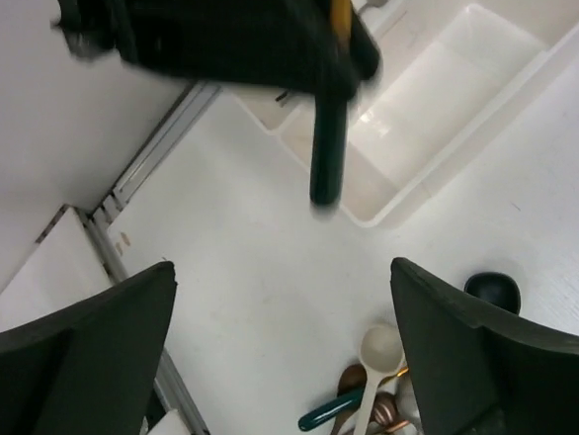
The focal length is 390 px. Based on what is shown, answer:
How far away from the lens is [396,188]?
0.416 m

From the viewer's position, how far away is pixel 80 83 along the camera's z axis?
22.46 inches

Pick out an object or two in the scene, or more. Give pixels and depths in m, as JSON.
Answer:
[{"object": "dark teal handle", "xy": [326, 155], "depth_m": 0.138}]

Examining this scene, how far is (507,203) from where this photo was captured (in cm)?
36.7

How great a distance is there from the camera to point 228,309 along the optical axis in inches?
19.20

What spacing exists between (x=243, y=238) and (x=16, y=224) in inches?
17.06

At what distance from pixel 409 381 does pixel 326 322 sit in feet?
0.339

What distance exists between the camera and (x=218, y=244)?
516mm

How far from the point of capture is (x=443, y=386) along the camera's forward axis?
0.096 m

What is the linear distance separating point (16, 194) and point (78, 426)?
0.671 metres

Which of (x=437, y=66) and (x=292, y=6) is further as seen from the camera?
(x=437, y=66)

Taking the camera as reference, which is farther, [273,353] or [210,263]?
[210,263]

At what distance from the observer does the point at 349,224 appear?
43.8cm

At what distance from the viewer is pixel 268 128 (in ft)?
1.317

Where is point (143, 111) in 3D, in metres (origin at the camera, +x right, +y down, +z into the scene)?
(-0.249, -0.182, 0.670)

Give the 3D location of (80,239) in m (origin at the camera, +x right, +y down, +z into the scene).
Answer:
(-0.345, 0.037, 0.647)

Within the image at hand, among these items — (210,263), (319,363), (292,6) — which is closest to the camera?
(292,6)

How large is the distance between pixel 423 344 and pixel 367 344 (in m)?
0.299
